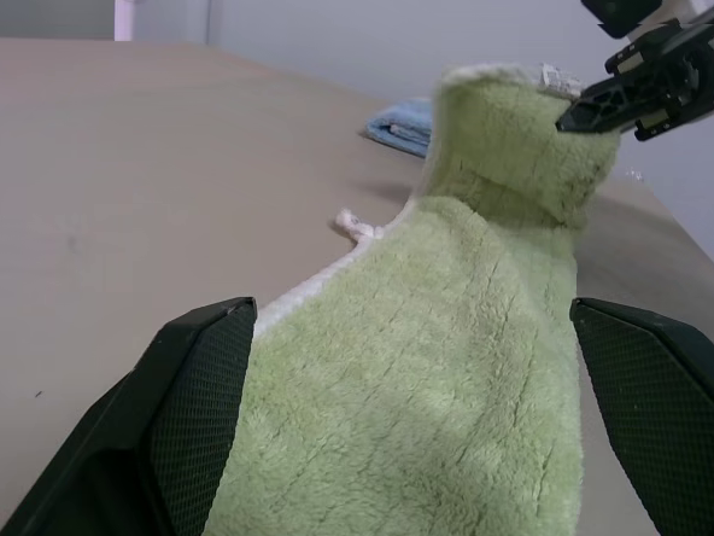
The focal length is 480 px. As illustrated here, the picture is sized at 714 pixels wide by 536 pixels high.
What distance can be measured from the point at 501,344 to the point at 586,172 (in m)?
0.159

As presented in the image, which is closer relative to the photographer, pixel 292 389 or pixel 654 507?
pixel 654 507

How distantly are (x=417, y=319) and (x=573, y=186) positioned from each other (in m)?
0.163

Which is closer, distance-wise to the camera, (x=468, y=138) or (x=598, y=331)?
(x=598, y=331)

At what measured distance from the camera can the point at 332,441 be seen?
0.132 metres

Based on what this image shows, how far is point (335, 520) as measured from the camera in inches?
4.49

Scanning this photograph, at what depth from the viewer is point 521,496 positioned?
12.6cm

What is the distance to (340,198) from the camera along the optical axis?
1.060ft

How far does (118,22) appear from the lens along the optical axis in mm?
879

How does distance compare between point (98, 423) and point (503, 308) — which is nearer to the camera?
point (98, 423)

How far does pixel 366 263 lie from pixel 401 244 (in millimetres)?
32

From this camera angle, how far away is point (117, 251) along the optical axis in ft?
0.695

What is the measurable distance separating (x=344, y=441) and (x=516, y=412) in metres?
0.059

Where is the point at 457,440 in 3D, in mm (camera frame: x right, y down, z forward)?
(30, 52, 141)

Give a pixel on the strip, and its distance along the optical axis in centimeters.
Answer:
[521, 141], 28.7 centimeters

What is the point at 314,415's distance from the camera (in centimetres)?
13.9

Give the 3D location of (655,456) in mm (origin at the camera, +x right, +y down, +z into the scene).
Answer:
(48, 30, 74)

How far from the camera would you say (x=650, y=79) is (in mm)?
266
